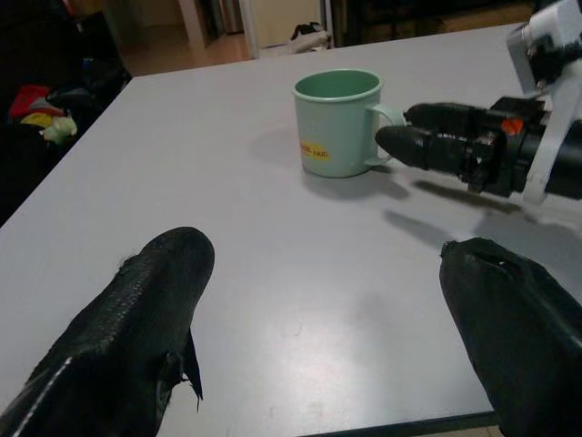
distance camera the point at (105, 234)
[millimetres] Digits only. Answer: 329
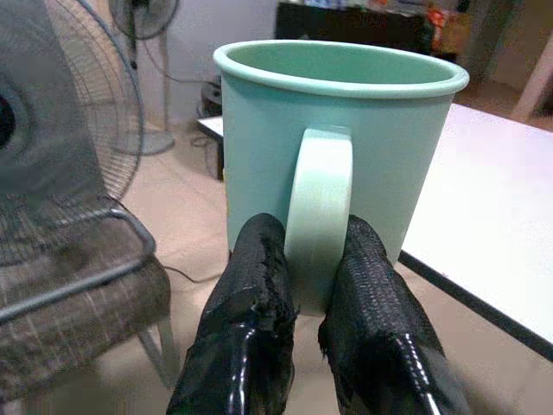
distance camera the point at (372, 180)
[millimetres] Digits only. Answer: 101
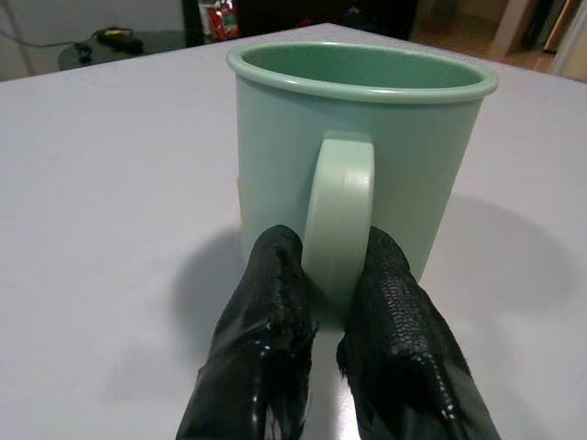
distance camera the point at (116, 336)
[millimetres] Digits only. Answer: 141
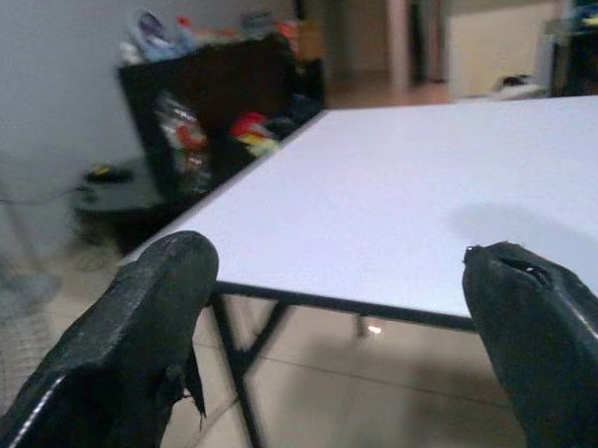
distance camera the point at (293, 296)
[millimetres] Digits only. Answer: 389
